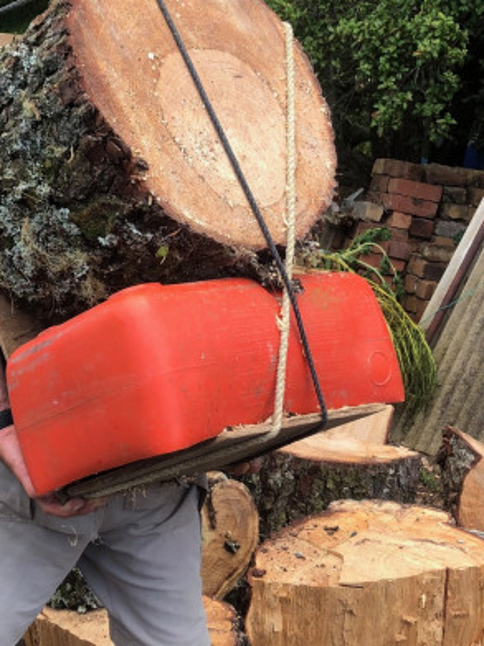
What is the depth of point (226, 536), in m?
2.658
